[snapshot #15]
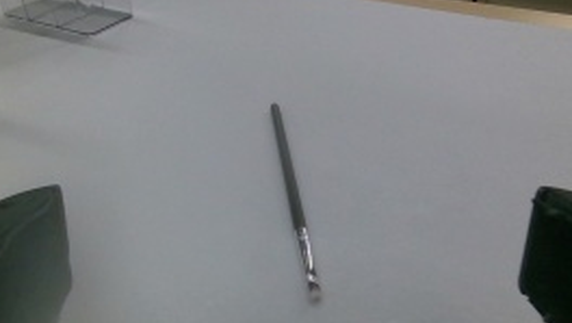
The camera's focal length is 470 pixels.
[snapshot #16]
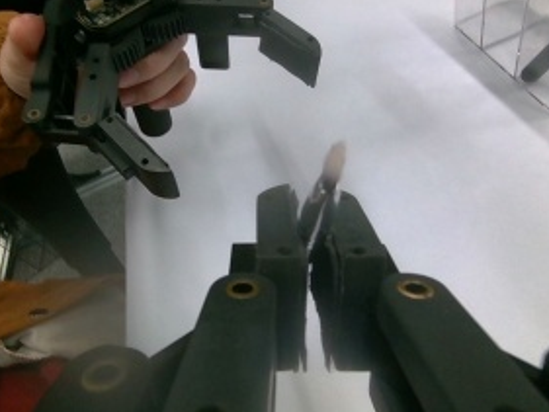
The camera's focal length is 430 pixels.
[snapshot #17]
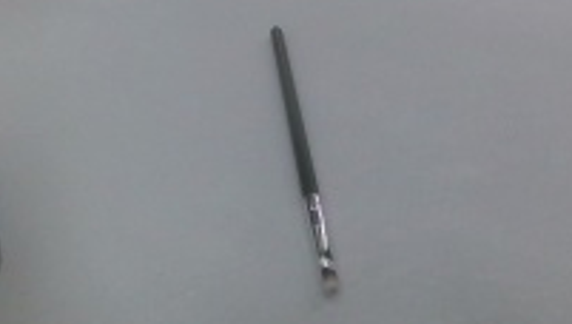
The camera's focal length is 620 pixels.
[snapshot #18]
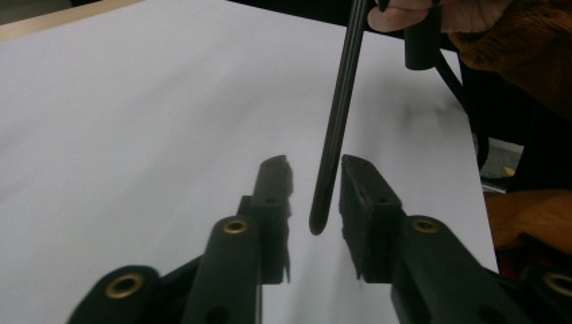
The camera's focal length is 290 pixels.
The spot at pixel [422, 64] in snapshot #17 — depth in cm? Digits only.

27.5

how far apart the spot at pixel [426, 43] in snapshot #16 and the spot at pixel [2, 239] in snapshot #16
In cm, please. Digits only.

150.4

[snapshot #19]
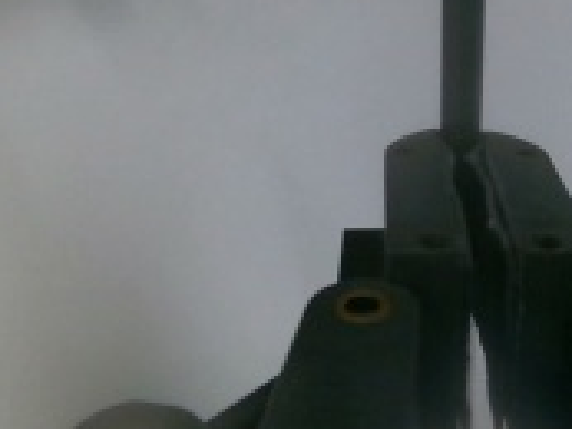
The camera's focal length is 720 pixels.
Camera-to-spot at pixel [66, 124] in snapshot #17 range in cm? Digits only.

24.4

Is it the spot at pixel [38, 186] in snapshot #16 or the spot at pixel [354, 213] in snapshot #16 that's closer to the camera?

spot at pixel [354, 213] in snapshot #16

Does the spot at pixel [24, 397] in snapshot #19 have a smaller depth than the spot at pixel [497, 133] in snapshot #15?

yes

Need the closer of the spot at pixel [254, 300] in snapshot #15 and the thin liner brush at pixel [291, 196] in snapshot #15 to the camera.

spot at pixel [254, 300] in snapshot #15

